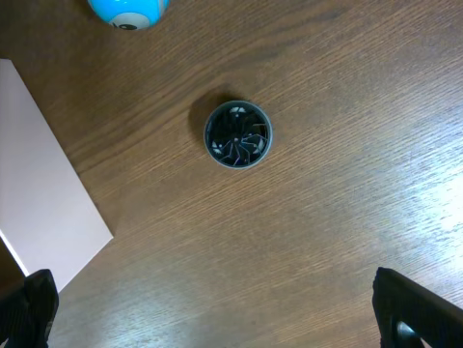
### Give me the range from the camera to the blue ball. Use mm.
206 mm

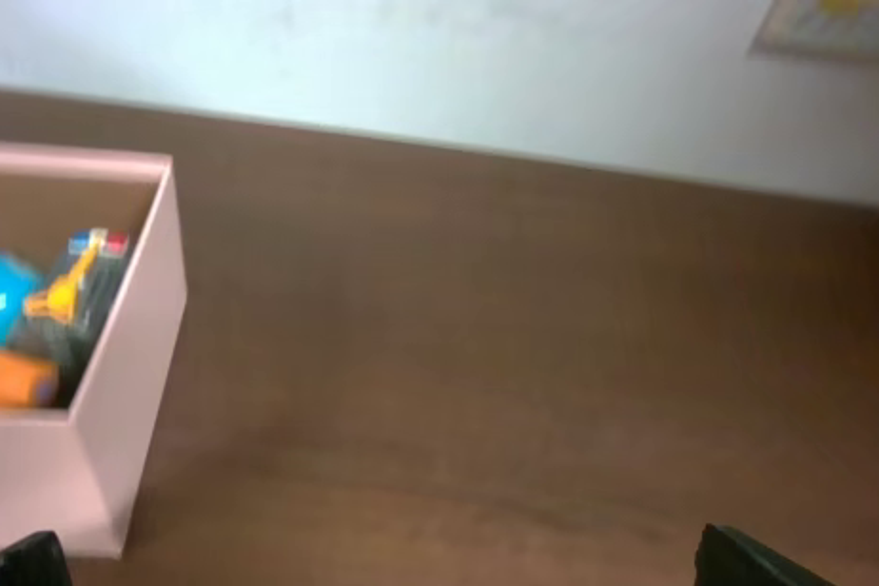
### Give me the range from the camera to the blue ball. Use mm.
331 mm

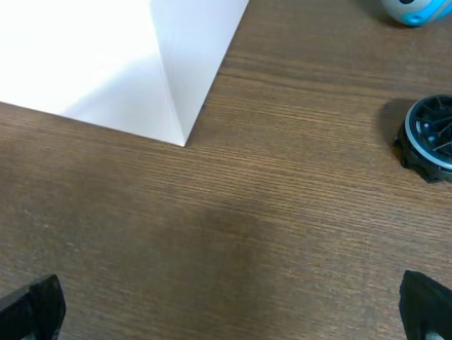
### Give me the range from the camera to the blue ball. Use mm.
236 mm

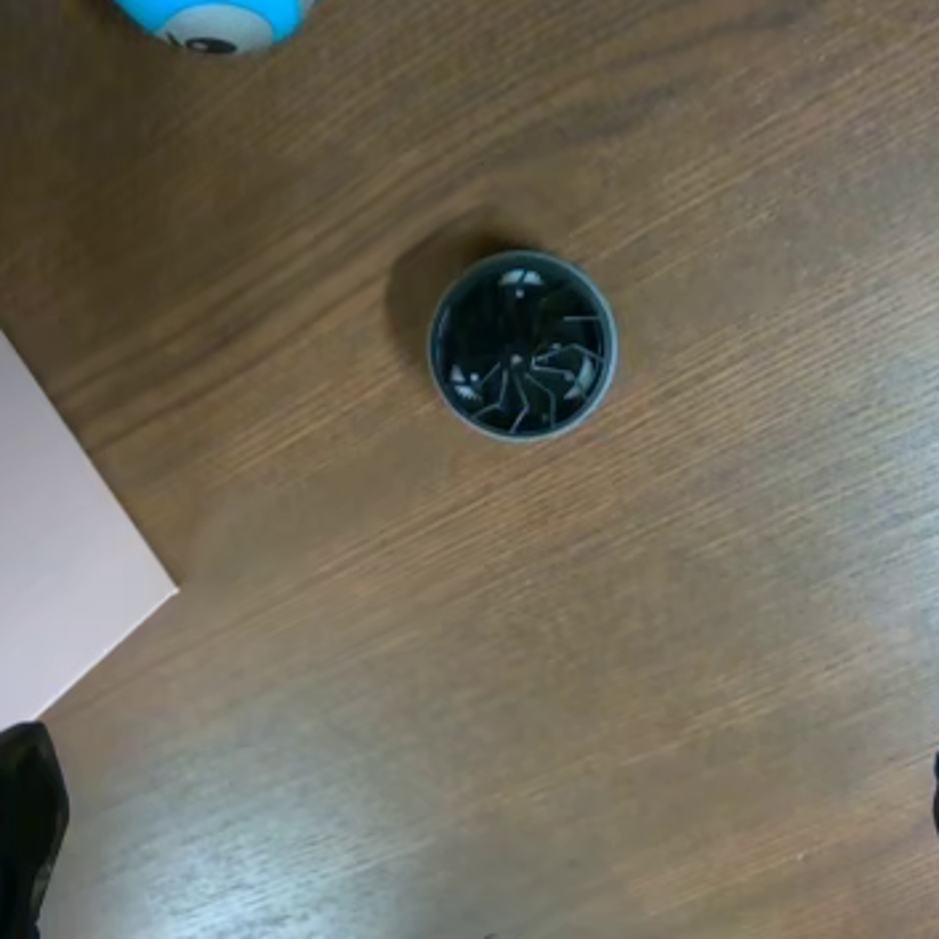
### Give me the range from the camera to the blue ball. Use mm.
209 mm

